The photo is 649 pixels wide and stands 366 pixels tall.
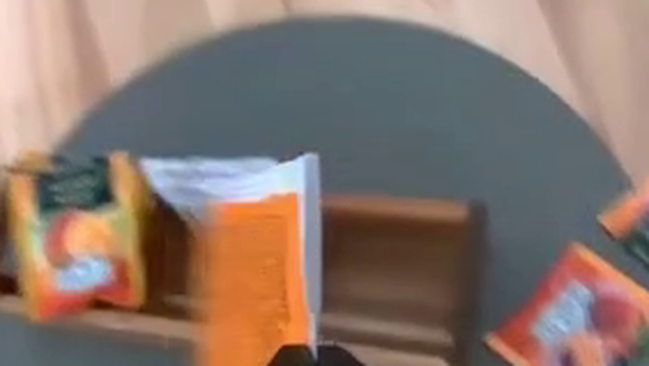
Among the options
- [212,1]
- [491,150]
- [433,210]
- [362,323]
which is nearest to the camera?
[433,210]

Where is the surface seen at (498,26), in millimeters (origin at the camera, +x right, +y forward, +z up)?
(93, 429, 84)

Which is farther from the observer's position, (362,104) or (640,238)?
(362,104)

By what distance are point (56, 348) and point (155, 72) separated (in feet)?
0.579

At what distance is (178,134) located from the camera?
43.8 centimetres

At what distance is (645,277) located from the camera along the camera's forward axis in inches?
14.16

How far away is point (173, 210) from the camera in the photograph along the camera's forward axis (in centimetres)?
37.4

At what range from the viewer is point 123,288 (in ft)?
1.136

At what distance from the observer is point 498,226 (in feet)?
1.253

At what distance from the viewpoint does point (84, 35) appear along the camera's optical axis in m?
0.483

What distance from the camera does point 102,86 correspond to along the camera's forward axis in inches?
18.31

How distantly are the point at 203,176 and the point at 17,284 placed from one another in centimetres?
12.2

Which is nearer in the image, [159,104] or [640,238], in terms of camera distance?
[640,238]

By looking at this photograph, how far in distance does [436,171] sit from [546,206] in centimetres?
5.7

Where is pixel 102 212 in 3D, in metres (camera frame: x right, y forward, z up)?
(-0.109, 0.355, -0.015)

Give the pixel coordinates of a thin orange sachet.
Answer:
[247,286]

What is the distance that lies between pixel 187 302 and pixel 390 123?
0.479 ft

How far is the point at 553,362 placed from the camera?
349mm
